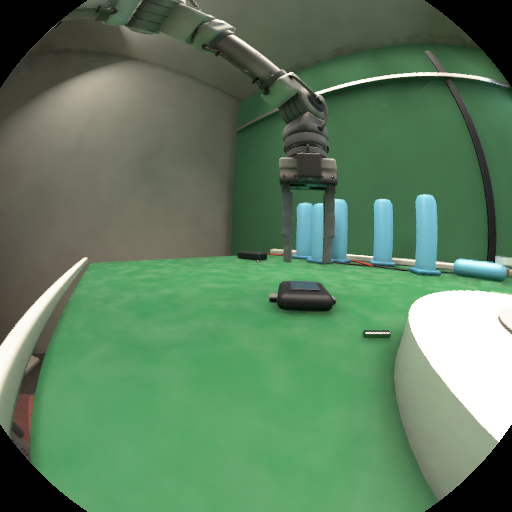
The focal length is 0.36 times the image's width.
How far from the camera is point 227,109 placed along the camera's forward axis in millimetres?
1634

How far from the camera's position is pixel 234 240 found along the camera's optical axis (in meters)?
1.706

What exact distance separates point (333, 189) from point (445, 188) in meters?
0.979

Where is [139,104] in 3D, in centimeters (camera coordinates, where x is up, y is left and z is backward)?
(129.8, 99.8, -97.2)

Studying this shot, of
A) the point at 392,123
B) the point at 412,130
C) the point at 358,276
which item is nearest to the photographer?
the point at 358,276

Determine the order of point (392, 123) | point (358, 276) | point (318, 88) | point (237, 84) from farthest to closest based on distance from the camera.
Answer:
point (237, 84), point (318, 88), point (392, 123), point (358, 276)

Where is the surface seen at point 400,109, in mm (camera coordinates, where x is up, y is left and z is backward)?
(901, -889, -621)

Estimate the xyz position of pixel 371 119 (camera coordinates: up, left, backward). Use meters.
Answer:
(0.862, -0.729, -0.776)

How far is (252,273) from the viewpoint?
462mm

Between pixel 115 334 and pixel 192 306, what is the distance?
0.104 meters

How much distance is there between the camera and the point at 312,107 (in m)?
0.205

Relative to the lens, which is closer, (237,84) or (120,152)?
(120,152)

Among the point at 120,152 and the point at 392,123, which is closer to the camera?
the point at 392,123

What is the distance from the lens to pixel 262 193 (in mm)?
1444

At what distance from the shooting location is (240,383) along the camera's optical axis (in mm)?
89

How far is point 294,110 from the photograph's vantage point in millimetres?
219

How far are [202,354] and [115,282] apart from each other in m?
0.287

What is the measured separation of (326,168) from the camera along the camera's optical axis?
0.221 metres

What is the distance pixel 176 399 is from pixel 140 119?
179.9 centimetres

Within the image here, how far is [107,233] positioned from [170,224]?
20.88 inches

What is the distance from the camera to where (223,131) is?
164.9 centimetres

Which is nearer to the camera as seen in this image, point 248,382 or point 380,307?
point 248,382

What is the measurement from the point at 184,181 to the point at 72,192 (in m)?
0.955
